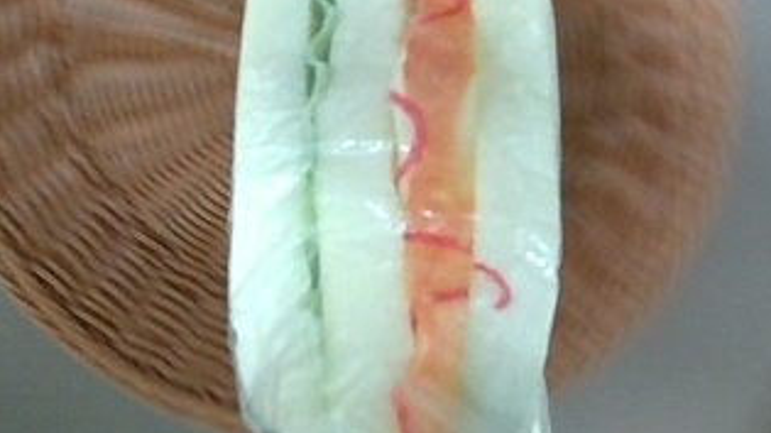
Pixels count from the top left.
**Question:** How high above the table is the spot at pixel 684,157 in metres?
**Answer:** 0.054

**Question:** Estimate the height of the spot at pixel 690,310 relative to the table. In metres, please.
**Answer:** 0.000

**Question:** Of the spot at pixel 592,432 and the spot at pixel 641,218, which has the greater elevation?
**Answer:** spot at pixel 641,218

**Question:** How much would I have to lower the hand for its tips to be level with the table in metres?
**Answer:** 0.228

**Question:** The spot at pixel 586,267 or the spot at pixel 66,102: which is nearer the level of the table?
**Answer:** spot at pixel 66,102

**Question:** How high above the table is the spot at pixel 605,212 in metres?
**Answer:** 0.033

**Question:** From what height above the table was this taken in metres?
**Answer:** 0.371

